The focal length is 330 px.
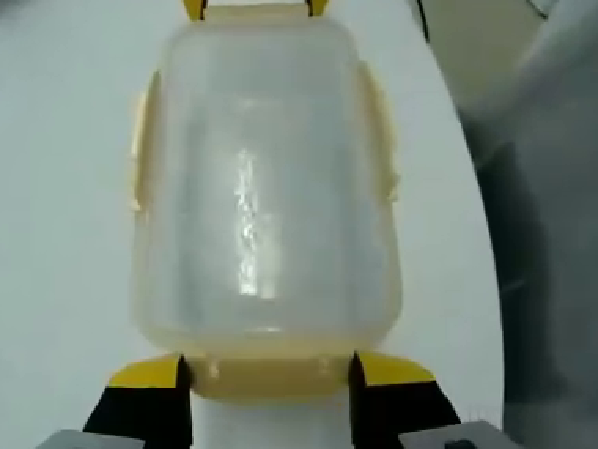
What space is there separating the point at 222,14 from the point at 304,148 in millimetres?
99

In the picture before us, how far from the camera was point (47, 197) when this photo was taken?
0.21 metres

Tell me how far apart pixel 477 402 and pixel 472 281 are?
8.8 centimetres

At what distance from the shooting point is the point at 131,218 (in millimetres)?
209

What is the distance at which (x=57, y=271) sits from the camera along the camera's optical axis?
19.4 cm

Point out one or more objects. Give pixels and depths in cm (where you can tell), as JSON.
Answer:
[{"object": "yellow latch", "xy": [273, 375], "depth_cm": 12.4}, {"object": "clear plastic container", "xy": [263, 199]}]

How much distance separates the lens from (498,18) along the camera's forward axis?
1511 millimetres

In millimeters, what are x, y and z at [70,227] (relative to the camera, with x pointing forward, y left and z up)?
(204, 167, -5)

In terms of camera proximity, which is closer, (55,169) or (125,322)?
(125,322)

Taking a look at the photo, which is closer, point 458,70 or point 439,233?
point 439,233

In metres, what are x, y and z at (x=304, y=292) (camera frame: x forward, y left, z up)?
(0.181, -0.003, -0.037)

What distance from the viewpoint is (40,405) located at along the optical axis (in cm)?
16.3

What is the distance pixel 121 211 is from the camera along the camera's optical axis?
0.690ft

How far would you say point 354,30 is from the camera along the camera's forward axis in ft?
0.89

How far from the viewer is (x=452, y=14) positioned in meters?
1.46

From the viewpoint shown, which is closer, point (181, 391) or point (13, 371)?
point (181, 391)

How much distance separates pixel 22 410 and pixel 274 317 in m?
0.22

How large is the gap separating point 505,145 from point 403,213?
0.11m
